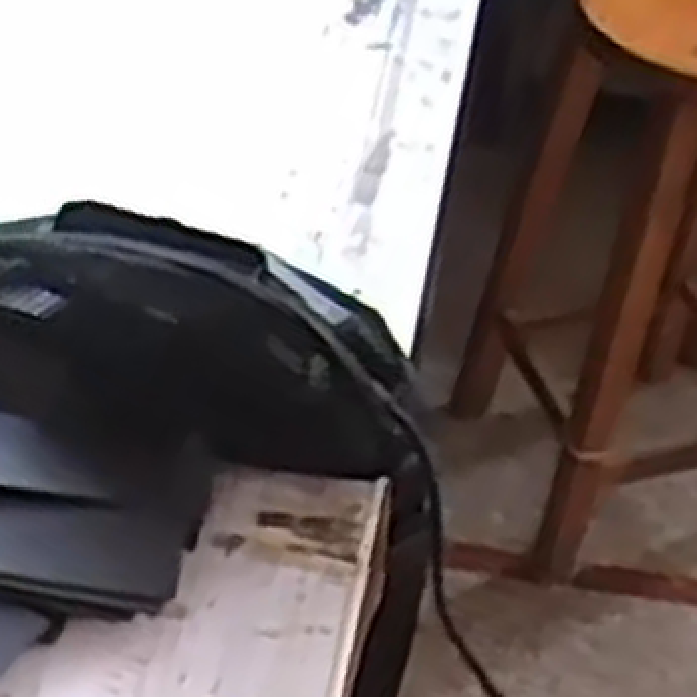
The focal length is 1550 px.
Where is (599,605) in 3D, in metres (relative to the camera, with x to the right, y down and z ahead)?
(0.271, 0.278, 1.667)

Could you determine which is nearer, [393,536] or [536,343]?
[393,536]

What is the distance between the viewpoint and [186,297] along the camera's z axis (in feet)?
2.330

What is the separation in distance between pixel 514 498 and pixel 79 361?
1.147 metres

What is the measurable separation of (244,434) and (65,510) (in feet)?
0.296

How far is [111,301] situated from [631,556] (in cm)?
115.8

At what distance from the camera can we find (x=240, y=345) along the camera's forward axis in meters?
0.711

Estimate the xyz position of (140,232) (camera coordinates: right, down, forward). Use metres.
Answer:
(-0.099, -0.055, 0.745)

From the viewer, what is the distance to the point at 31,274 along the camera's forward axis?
739 mm

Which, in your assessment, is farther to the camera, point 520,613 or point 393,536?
point 520,613

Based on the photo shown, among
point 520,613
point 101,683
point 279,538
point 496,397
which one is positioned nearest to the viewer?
point 101,683

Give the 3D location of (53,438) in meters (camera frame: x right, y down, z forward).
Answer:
(-0.134, 0.041, 0.704)

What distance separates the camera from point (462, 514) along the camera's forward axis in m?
1.756

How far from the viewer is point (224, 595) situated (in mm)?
694

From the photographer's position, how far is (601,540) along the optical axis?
5.779 ft

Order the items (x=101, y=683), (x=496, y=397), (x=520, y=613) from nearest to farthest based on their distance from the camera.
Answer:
(x=101, y=683), (x=520, y=613), (x=496, y=397)

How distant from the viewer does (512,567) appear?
1.722m

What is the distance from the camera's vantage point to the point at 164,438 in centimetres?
72.0

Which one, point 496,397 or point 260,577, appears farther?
point 496,397

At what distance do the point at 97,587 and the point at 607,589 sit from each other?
1112 mm

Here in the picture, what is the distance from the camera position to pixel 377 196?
3.034 feet

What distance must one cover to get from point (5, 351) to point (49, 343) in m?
0.029

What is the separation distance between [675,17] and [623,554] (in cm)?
66.2
